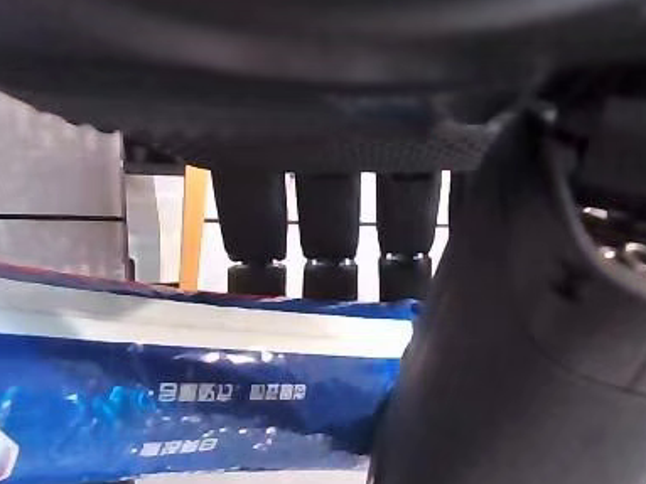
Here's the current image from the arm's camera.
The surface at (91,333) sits 8.7 centimetres from the camera.
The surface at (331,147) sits 7.1 centimetres from the camera.
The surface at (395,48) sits 4.6 centimetres from the camera.
